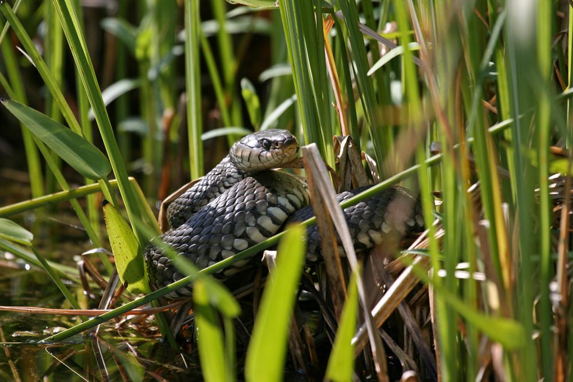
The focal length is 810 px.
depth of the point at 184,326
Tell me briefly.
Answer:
It's roughly 41.2 centimeters from the lens.
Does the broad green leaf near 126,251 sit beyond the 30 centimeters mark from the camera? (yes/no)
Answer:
Yes
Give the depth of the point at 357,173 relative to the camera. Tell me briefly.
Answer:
Approximately 39.7 centimeters.
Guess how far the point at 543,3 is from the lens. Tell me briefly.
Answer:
Somewhere near 26.2 centimeters.
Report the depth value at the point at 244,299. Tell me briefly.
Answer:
Depth: 40.9 centimeters.
